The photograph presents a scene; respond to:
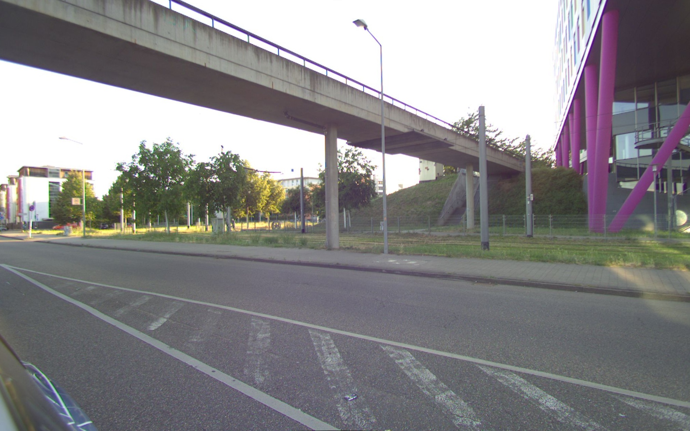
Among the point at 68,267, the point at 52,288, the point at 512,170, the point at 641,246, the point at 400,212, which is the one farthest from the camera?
the point at 400,212

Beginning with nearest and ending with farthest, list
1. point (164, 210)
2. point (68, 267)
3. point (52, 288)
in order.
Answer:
point (52, 288) → point (68, 267) → point (164, 210)

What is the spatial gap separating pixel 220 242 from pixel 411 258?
47.4 feet

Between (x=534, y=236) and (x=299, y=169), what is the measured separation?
19.3 metres

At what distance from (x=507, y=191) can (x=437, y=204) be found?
7.39 meters

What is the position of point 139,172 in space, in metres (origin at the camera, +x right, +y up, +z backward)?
(-15.85, 3.18, -28.42)

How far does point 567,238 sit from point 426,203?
71.4 ft

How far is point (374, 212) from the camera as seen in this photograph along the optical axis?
44.2 meters

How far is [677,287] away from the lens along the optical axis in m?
7.40

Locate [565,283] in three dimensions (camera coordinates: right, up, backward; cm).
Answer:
(504, -149, -800)

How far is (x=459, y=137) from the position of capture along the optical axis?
25.5 meters

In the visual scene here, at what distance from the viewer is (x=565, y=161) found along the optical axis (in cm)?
4358

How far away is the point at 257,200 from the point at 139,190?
26826 mm

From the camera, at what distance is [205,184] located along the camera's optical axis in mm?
24269

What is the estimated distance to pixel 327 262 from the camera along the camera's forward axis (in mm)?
12472

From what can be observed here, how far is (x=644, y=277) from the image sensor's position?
333 inches

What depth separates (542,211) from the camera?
3188 cm

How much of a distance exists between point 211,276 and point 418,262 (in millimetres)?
6436

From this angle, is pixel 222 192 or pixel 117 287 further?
pixel 222 192

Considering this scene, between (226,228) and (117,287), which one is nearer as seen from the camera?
(117,287)

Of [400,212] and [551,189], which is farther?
[400,212]

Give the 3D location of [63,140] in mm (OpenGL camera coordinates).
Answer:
(-23946, 6246, -31029)

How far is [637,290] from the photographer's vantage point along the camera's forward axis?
7.21 metres
